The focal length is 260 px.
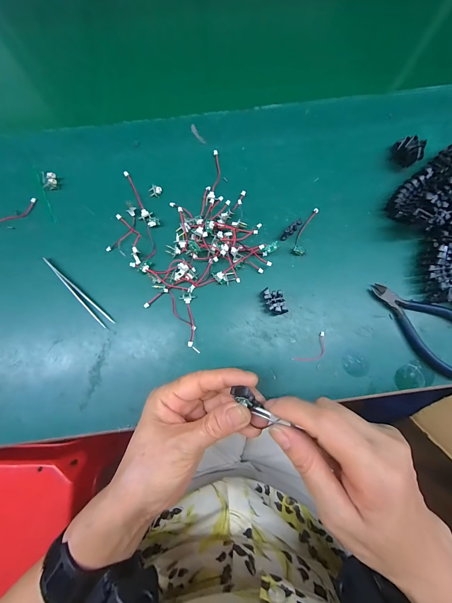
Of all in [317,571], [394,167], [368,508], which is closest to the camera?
[368,508]

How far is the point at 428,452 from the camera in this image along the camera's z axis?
368 mm

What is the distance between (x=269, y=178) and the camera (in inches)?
12.26

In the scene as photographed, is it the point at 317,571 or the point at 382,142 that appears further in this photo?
the point at 382,142

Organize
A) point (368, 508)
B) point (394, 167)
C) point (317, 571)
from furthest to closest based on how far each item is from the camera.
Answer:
point (394, 167) > point (317, 571) > point (368, 508)

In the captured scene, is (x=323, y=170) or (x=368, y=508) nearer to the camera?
(x=368, y=508)

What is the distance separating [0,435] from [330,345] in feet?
1.12

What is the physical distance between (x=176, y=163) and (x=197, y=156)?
0.085ft

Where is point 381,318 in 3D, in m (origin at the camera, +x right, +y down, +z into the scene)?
(0.164, 0.018, 0.279)

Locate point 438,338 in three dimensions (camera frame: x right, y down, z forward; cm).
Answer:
(22.3, 3.9, 27.7)

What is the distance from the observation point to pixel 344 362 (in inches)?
10.67

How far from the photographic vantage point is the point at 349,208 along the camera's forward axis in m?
0.30

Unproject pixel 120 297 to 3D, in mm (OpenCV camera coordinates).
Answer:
(-112, -4, 279)

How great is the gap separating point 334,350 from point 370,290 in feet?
0.25

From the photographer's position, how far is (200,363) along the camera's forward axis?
0.882 ft

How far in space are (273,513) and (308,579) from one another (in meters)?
0.06

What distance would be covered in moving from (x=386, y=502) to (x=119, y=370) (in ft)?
0.78

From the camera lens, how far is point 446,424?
37.8 cm

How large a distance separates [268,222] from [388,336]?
176 millimetres

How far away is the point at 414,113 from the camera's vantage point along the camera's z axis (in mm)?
330

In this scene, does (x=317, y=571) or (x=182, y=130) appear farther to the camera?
(x=182, y=130)

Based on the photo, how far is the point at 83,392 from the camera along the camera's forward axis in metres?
0.26

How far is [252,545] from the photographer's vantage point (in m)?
0.27
